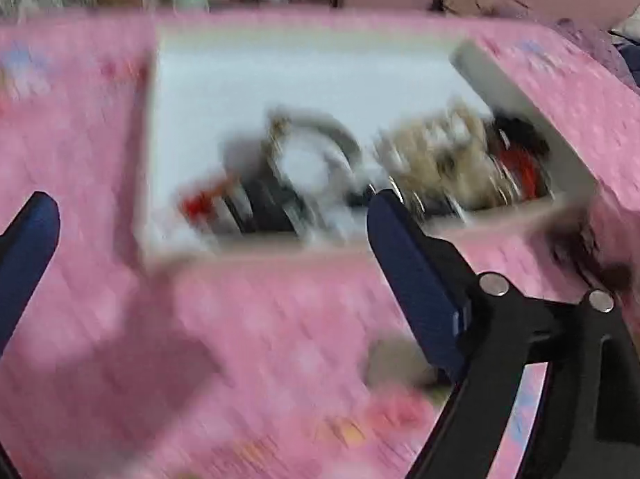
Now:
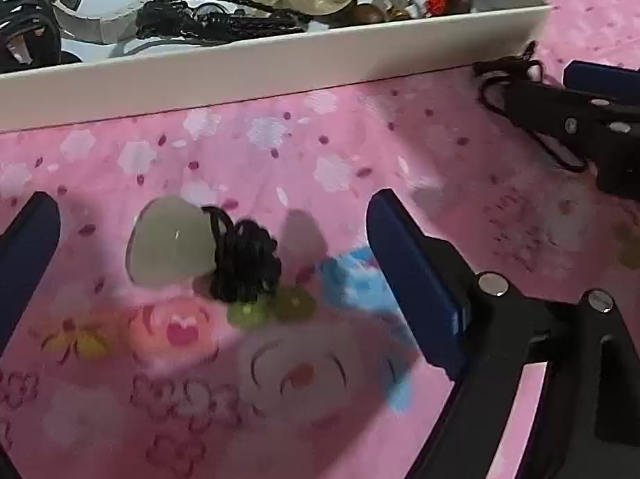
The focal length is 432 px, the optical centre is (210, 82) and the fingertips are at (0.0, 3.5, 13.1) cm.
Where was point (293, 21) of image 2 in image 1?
[441, 198]
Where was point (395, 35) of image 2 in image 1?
[510, 217]
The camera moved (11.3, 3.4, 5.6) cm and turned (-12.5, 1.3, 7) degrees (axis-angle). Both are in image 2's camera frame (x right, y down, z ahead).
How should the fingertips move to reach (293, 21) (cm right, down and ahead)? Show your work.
In image 1: (441, 198)
Lens distortion: too large to triangulate
Depth ≈ 18.8 cm
Right of the camera = (x − centre x) × depth / focal length = (293 − 210) × 18.8 / 432 = 3.6 cm
Down from the camera = (y − centre y) × depth / focal length = (21 − 82) × 18.8 / 432 = -2.7 cm
From the fingertips = (right, down, depth) − fingertips = (3.6, -2.7, 18.8) − (0.0, 3.5, 13.1) = (3.6, -6.2, 5.7) cm
Is that point where the fingertips would close? no
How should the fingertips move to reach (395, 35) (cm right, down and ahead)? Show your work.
In image 1: (510, 217)
Lens distortion: too large to triangulate
Depth ≈ 16.5 cm
Right of the camera ≈ 7.6 cm
Down from the camera ≈ -2.0 cm
From the fingertips = (right, down, depth) − fingertips = (7.6, -2.0, 16.5) − (0.0, 3.5, 13.1) = (7.6, -5.5, 3.4) cm
Is that point where the fingertips would close? no
